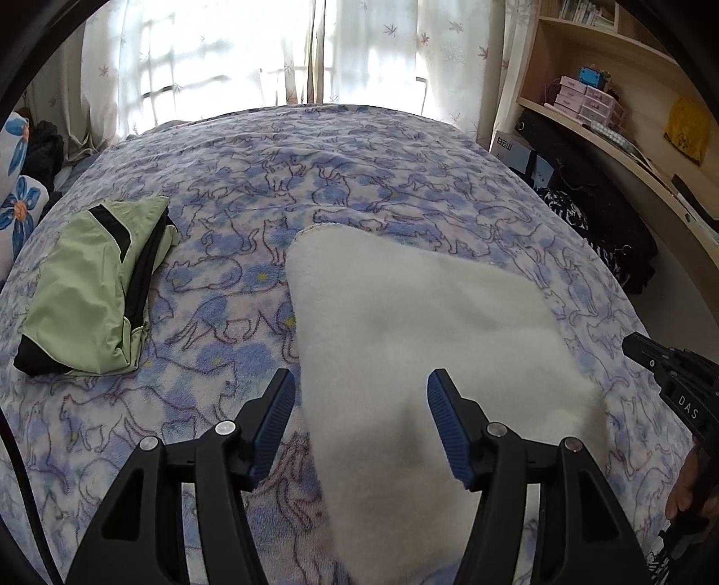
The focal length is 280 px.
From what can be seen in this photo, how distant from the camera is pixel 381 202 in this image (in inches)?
17.96

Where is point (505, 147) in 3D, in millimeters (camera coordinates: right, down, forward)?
(687, -733, 999)

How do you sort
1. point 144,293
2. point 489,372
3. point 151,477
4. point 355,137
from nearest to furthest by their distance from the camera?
point 151,477, point 489,372, point 144,293, point 355,137

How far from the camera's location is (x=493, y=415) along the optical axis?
0.177 meters

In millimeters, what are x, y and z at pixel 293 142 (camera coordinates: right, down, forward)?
(-156, -391, 571)

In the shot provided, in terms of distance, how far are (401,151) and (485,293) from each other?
1.623ft

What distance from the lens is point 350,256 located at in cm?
26.0

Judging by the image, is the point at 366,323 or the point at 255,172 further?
the point at 255,172

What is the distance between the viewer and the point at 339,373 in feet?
0.597

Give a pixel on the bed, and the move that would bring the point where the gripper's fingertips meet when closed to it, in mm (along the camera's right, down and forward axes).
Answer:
[314,180], offset (-82, -270, 348)

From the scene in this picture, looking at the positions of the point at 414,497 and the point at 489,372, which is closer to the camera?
the point at 414,497

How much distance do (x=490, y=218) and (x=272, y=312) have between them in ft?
1.417

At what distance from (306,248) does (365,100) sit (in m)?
1.092

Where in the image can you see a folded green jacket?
(89, 292)

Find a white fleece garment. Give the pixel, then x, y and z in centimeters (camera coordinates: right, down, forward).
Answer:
(417, 325), at (4.7, 1.5, 21.8)

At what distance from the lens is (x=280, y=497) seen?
0.588 ft

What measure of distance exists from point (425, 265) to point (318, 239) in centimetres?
11.4

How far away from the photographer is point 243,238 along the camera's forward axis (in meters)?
0.360

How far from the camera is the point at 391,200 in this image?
461mm

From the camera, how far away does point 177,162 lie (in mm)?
515
